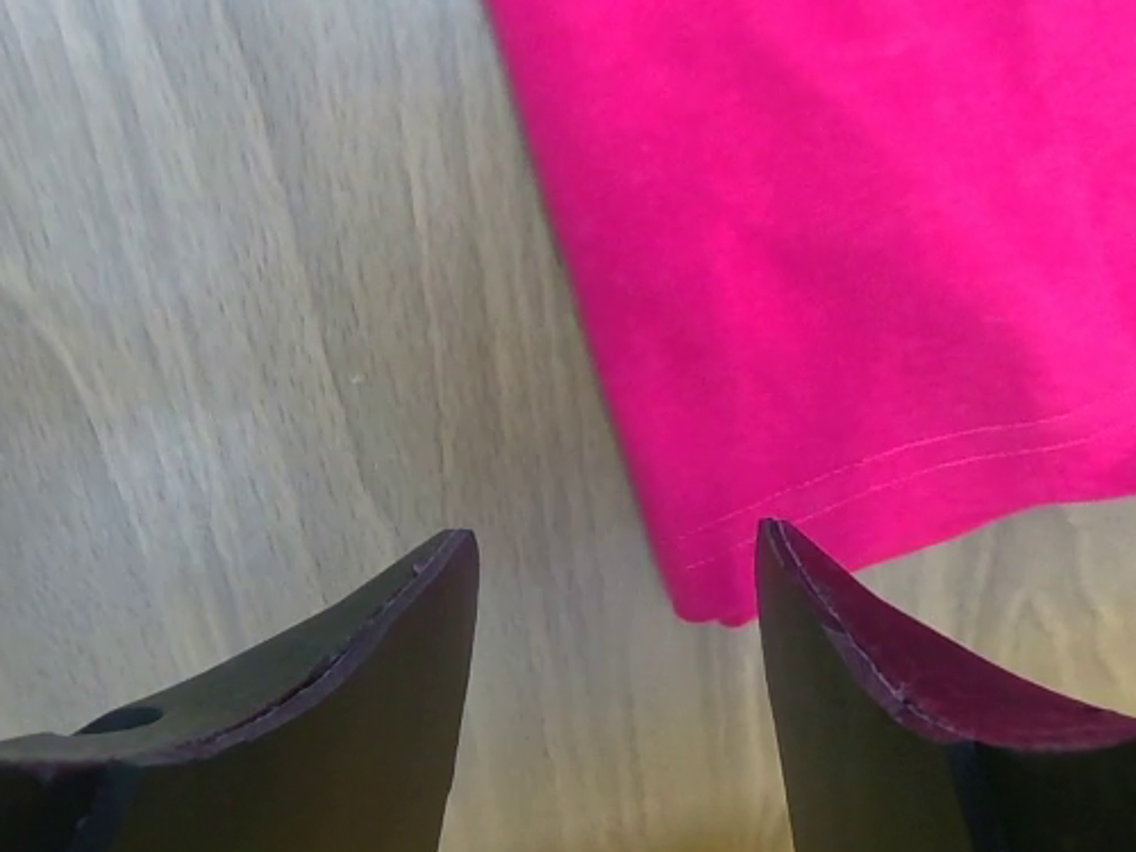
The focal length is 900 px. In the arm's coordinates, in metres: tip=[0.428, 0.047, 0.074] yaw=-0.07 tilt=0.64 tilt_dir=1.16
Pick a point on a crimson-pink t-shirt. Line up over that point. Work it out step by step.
Crimson-pink t-shirt: at (950, 185)
Spot straight below the gripper: (576, 471)
Offset right in the picture ≈ 0.075 m
Offset up in the picture ≈ 0.056 m
Picture right, in the arm's axes = (cos(yaw), sin(yaw)) = (cos(-0.07), sin(-0.07)) = (0.998, -0.070)
Picture up, in the arm's axes = (-sin(yaw), cos(yaw)) = (0.070, 0.998)
Move = offset right × picture right + offset up × picture up = 0.075 × (0.998, -0.070) + 0.056 × (0.070, 0.998) = (0.079, 0.051) m
Goal = tip + move = (0.428, 0.047) + (0.079, 0.051) = (0.507, 0.098) m
Length of the move = √(0.079² + 0.051²) = 0.094 m
Already lined up (within 0.02 m)? 0.094 ≥ 0.02, so no
